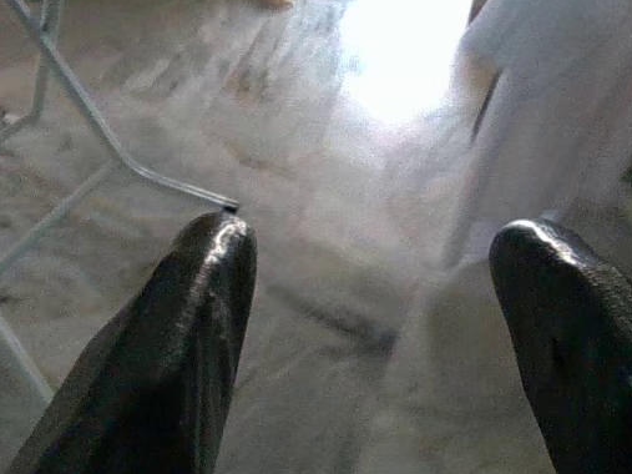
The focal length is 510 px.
Could you tell me how far apart the point at x=4, y=227 and the point at x=238, y=257 really are? Answer: Approx. 104 cm.
Camera distance of the point at x=385, y=263? Answer: Approx. 101 cm.
How far would I have to move to get from the point at x=385, y=263 to the point at x=38, y=280 in a straight line? Answer: Approx. 63 cm.
The point at x=344, y=195 — depth? Answer: Approx. 112 cm.
